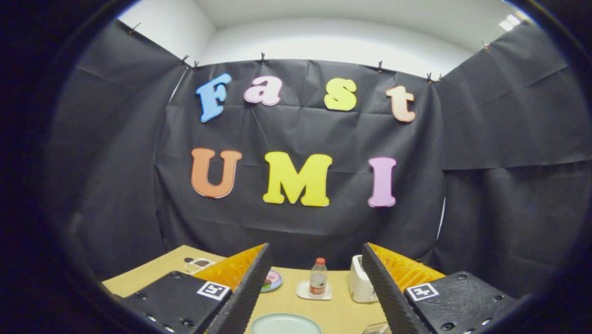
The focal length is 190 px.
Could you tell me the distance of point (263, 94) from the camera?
1067 mm

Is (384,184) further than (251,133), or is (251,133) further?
(251,133)

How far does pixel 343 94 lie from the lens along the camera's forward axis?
103.0 centimetres

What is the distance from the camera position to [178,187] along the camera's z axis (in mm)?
1017

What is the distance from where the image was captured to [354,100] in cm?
102.0

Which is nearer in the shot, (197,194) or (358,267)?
(358,267)

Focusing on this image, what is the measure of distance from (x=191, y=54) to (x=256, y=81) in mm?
993

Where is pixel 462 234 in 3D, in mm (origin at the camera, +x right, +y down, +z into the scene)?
(856, 426, 604)

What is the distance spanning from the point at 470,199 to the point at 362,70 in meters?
1.147

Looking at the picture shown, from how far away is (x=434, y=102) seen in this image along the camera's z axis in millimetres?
924

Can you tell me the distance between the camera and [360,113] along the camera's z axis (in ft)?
3.320

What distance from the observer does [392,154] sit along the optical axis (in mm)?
952

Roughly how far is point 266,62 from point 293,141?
0.721 m

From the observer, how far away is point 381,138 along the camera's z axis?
97.8 cm

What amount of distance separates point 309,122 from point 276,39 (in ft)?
3.195

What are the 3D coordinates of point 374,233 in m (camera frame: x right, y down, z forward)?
(0.432, 0.431, 0.911)

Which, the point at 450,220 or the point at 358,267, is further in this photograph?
the point at 450,220
